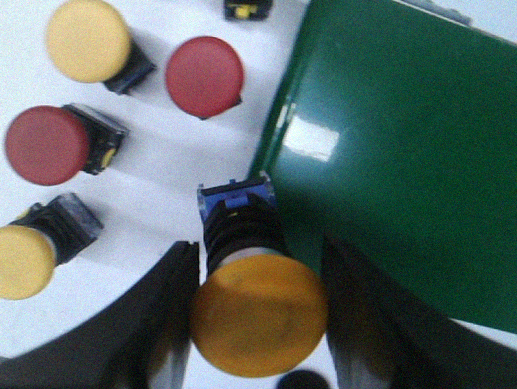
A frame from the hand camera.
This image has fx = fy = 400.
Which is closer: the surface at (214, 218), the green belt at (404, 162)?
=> The nearer to the camera, of the surface at (214, 218) and the green belt at (404, 162), is the surface at (214, 218).
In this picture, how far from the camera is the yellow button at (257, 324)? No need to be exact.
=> Measured from the camera, the yellow button at (257, 324) is 10 cm away.
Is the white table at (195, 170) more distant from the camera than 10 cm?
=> Yes.
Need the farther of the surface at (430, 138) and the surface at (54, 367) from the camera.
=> Between the surface at (430, 138) and the surface at (54, 367), the one lying at greater depth is the surface at (430, 138).
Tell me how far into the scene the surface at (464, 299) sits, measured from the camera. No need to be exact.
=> The distance between the lens and the surface at (464, 299) is 22 cm.
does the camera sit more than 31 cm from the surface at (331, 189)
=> No.
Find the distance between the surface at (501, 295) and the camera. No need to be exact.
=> Looking through the camera, the surface at (501, 295) is about 23 cm away.
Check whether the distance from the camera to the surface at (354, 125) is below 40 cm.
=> Yes.
